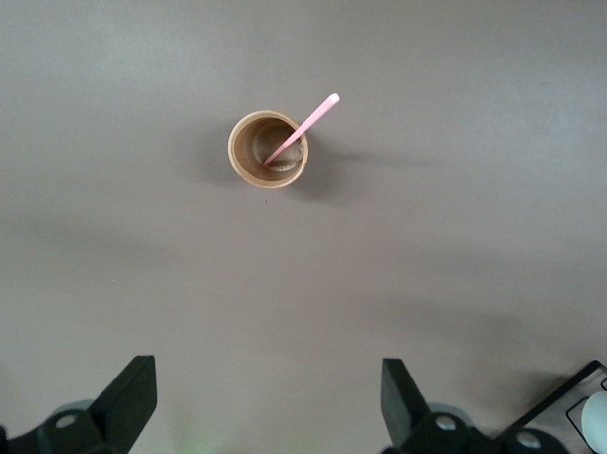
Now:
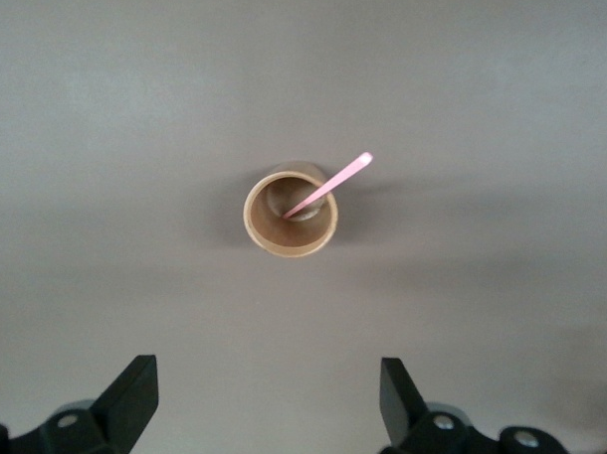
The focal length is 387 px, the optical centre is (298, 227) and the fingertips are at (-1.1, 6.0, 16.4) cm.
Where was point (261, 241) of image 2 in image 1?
[238, 168]
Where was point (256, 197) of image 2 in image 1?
[242, 130]
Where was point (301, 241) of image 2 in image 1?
[273, 178]
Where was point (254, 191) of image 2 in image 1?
[241, 123]
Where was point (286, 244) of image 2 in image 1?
[259, 177]
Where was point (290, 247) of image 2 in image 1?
[262, 180]
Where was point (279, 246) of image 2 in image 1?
[253, 177]
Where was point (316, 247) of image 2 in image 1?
[284, 183]
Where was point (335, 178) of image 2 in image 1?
[310, 118]
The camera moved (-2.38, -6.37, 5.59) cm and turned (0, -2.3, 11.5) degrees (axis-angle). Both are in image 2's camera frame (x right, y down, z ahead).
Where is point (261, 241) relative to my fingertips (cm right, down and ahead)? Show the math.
Match in image 1: (238, 168)
Lens distortion: small
With the camera's turn undone = (238, 168) rotated by (0, 2.3, -11.5) degrees = (243, 180)
Parallax in y = 180 − 241 = -61 px
Pixels from centre = 180 − 227 = -47 px
Depth = (focal length × move down − pixels from centre × move ahead) / parallax = (387 × (-6.37) − (-47) × 5.59) / (-61) = (-2465.19 − (-262.73)) / (-61) = -2202.46 / (-61) = 36.1 cm
Right of the camera = (x − centre x) × depth / focal length = (261 − 298) × 36.1 / 387 = -3.5 cm
Down from the camera = (y − centre y) × depth / focal length = (241 − 227) × 36.1 / 387 = 1.3 cm
From the fingertips = (right, down, depth) − fingertips = (-3.5, 1.3, 36.1) − (-1.1, 6.0, 16.4) = (-2.4, -4.7, 19.7) cm
Would closing now pinch that exact spot? no
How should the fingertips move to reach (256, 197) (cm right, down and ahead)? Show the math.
Match in image 1: (242, 130)
Lens distortion: small
With the camera's turn undone = (242, 130) rotated by (0, 2.3, -11.5) degrees = (240, 142)
Parallax in y = 142 − 197 = -55 px
Pixels from centre = 142 − 227 = -85 px
Depth = (focal length × move down − pixels from centre × move ahead) / parallax = (387 × (-6.37) − (-85) × 5.59) / (-55) = (-2465.19 − (-475.15)) / (-55) = -1990.04 / (-55) = 36.2 cm
Right of the camera = (x − centre x) × depth / focal length = (256 − 298) × 36.2 / 387 = -3.9 cm
Down from the camera = (y − centre y) × depth / focal length = (197 − 227) × 36.2 / 387 = -2.8 cm
From the fingertips = (right, down, depth) − fingertips = (-3.9, -2.8, 36.2) − (-1.1, 6.0, 16.4) = (-2.8, -8.8, 19.8) cm
Would closing now pinch that exact spot? no
